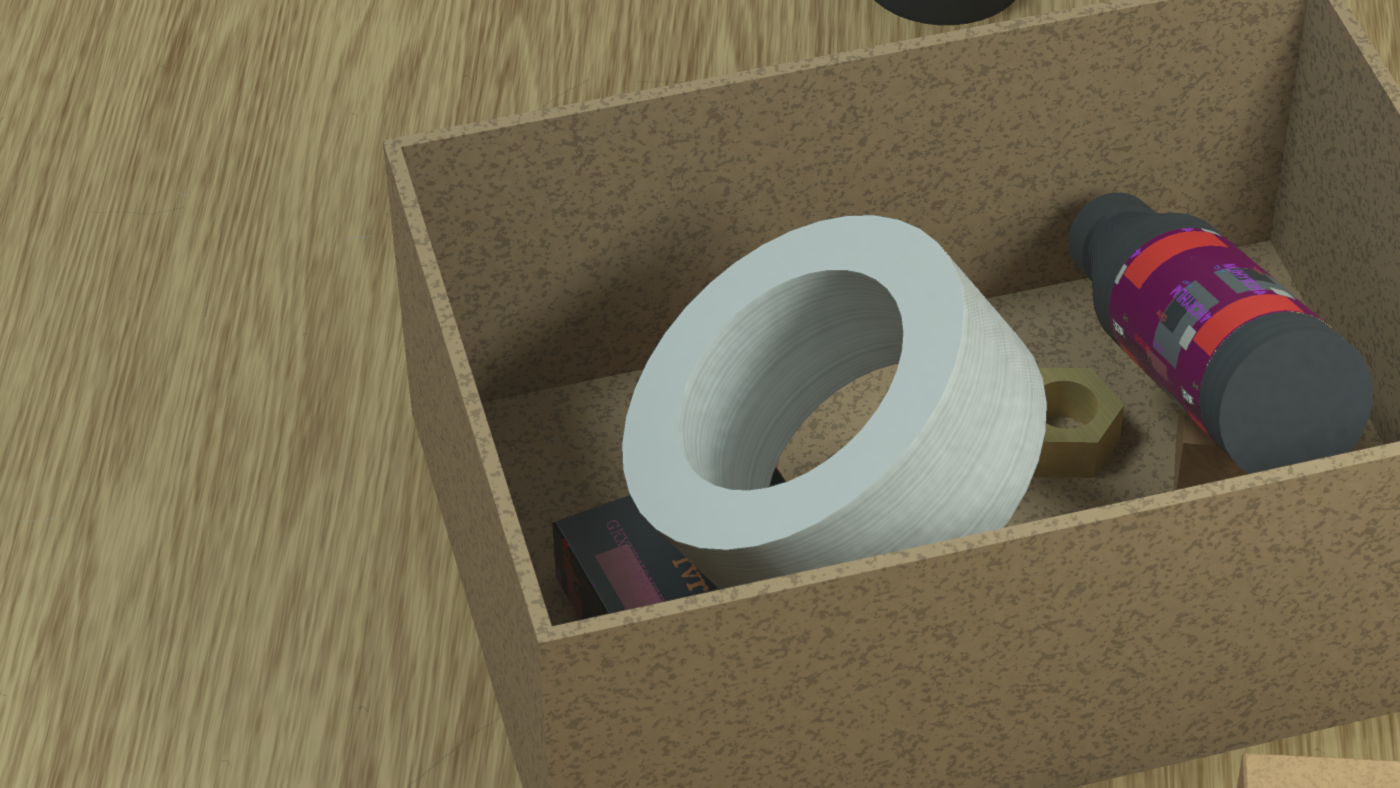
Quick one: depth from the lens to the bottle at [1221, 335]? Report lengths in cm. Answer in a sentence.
The bottle at [1221, 335] has a depth from the camera of 96.6 centimeters.
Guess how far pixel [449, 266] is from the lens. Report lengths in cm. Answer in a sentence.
From where the picture was taken, pixel [449, 266] is about 104.7 centimeters away.
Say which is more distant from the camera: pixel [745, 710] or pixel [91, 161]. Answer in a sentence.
Depth comparison of pixel [745, 710] and pixel [91, 161]: the farther is pixel [91, 161].
